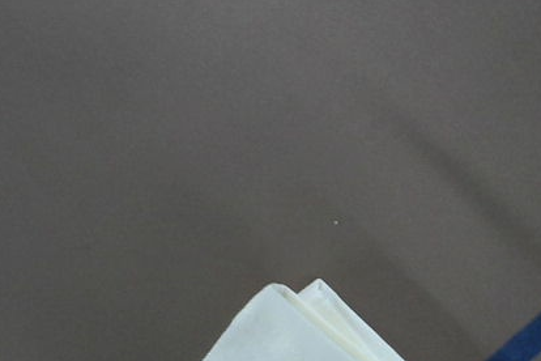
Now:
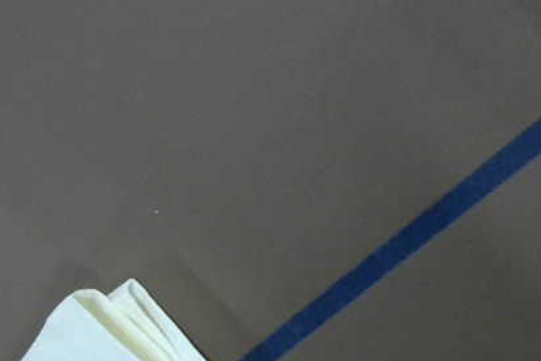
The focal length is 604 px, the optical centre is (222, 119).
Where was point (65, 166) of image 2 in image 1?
[220, 176]
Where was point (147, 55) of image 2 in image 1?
[320, 49]
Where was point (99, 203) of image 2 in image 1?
[262, 216]
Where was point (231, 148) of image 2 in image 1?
[424, 147]
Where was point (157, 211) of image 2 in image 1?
[334, 222]
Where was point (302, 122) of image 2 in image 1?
[508, 114]
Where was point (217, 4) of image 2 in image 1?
out of view
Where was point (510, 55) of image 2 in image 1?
out of view
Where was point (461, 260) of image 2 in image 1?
out of view
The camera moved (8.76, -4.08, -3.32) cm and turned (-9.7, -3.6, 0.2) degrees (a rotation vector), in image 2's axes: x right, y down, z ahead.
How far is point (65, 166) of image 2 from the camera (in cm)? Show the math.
In image 1: (220, 176)
Lens distortion: small
Without the rotation = (220, 176) rotated by (9.7, 3.6, -0.2) degrees = (258, 73)
Disparity in x = 258 - 65 = 193 px
Pixels from centre = 258 - 222 = 36 px
Depth = (focal length * move right - pixels from centre * move ahead) / disparity = (604 * 8.76 - 36 * (-3.32)) / 193 = (5291.04 - (-119.52)) / 193 = 5410.56 / 193 = 28.0 cm
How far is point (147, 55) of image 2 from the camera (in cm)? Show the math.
In image 1: (320, 49)
Lens distortion: small
Without the rotation = (320, 49) rotated by (9.7, 3.6, -0.2) degrees = (363, -60)
Disparity in x = 363 - 147 = 216 px
Pixels from centre = 363 - 222 = 141 px
Depth = (focal length * move right - pixels from centre * move ahead) / disparity = (604 * 8.76 - 141 * (-3.32)) / 216 = (5291.04 - (-468.12)) / 216 = 5759.16 / 216 = 26.7 cm
